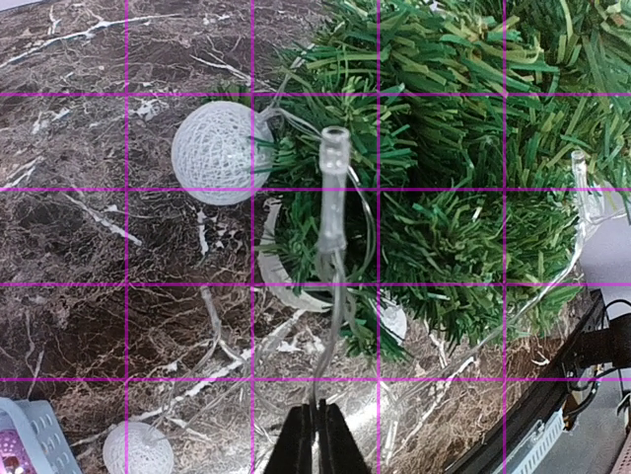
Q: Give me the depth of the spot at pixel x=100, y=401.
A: 0.201 metres
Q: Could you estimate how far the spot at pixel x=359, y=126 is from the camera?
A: 0.097 metres
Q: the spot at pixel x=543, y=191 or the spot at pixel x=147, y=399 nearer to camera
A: the spot at pixel x=543, y=191
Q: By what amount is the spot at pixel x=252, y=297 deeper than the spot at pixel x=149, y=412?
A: 0.064 metres
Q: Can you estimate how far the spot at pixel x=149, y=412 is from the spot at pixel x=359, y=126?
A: 0.243 metres
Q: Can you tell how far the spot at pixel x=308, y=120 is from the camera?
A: 0.113 metres
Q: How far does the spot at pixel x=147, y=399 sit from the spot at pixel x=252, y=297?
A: 0.121 metres
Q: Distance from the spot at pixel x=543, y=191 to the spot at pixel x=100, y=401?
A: 0.292 metres
